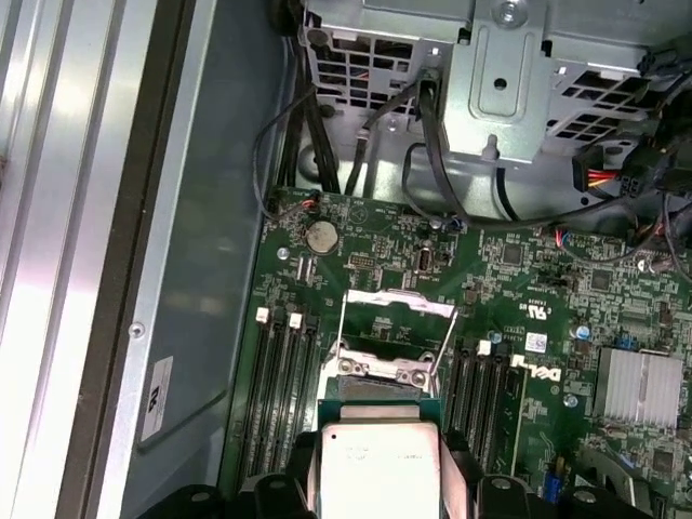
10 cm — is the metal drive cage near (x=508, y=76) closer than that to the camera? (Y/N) N
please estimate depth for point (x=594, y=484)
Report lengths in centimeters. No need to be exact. 22
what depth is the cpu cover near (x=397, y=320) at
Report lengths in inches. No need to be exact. 11
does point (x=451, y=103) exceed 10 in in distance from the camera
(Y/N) N
